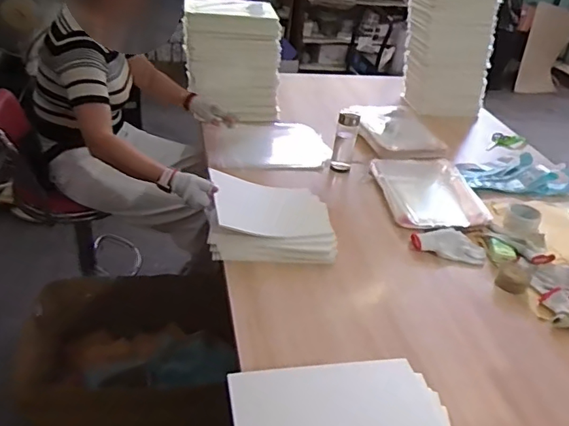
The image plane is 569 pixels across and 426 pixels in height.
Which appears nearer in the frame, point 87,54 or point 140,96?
point 87,54

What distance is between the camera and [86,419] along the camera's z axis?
1.49 m

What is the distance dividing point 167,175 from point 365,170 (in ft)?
2.14

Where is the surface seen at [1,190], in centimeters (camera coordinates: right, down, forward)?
(-116.1, -9.3, 208.8)

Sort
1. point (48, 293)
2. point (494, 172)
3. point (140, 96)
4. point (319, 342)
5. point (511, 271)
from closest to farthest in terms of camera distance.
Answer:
point (319, 342)
point (511, 271)
point (48, 293)
point (494, 172)
point (140, 96)

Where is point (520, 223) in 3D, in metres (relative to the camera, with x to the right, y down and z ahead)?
(0.629, 0.029, 1.357)

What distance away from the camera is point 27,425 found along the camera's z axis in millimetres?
1433

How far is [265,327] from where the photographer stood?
39.79 inches

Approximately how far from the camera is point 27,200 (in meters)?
1.31

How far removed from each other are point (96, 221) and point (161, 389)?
55.7 centimetres

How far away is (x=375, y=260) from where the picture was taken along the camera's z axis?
120.4 centimetres

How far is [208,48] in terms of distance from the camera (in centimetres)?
163.2

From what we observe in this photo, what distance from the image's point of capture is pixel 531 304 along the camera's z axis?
3.710 feet

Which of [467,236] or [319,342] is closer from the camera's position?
[319,342]

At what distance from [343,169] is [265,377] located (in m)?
0.89

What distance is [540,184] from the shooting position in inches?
59.68

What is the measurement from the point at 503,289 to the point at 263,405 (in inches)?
27.37

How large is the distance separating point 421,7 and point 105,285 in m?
1.45

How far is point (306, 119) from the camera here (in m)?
1.91

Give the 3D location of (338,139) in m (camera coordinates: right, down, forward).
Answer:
(0.160, -0.218, 1.508)

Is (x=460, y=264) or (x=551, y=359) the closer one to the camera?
(x=551, y=359)

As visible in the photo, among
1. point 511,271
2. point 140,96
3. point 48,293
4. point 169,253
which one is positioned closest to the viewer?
point 511,271

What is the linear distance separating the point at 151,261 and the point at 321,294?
2.950 feet
